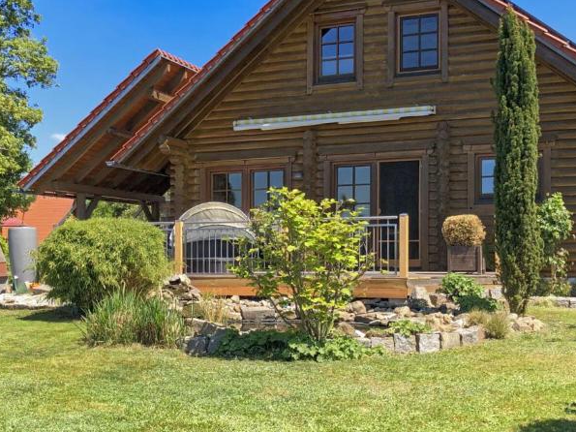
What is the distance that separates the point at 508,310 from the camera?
1078cm

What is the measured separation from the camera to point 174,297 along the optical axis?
11.8 meters

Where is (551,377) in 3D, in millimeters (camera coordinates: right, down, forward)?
(2839, 1761, 6981)

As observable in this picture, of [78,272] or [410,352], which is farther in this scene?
[78,272]

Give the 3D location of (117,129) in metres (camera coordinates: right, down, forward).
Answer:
(-4.61, -2.34, 16.70)

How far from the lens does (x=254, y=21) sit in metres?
15.0

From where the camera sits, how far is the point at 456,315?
34.4ft

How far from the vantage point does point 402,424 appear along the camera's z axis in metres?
5.34

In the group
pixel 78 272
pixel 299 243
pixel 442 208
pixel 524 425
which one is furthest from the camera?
pixel 442 208

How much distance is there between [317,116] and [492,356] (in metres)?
8.54

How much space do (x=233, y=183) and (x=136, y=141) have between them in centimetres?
280

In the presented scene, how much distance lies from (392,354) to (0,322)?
811cm

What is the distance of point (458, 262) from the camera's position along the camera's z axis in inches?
498

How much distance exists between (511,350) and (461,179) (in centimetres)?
670

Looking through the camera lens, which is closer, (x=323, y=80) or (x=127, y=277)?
(x=127, y=277)

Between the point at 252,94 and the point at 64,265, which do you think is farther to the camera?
the point at 252,94

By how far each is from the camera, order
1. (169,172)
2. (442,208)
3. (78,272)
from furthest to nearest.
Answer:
(169,172), (442,208), (78,272)

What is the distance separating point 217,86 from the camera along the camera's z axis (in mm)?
15795

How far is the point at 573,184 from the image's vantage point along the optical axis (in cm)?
1381

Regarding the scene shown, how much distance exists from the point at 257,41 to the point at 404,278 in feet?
24.1

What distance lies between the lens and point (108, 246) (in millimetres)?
11702

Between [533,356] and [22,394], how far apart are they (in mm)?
6109

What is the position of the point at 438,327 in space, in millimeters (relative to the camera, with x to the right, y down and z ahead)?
(2167, 1640, 9256)
